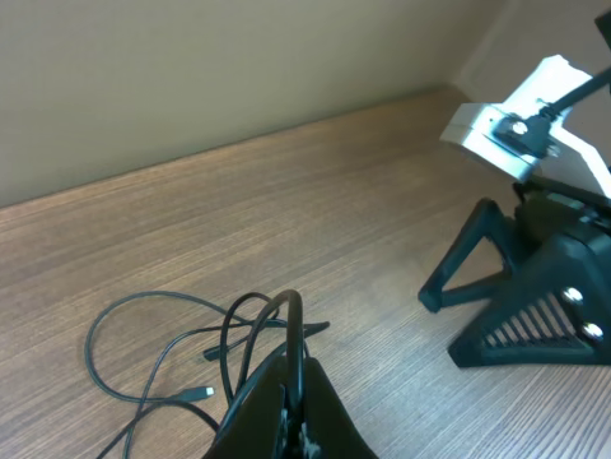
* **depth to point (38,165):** 0.453m.
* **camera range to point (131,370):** 0.399m.
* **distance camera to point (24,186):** 0.463m.
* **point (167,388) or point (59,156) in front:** Point (167,388).
